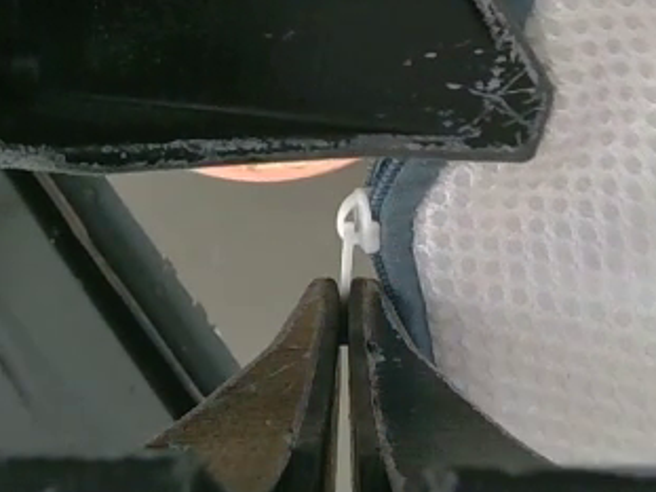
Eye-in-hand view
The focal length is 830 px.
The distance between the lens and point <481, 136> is 12 cm.
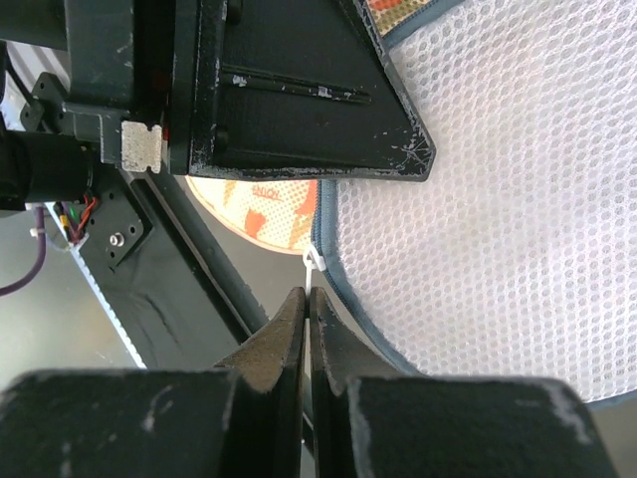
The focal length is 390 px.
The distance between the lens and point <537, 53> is 12 cm.
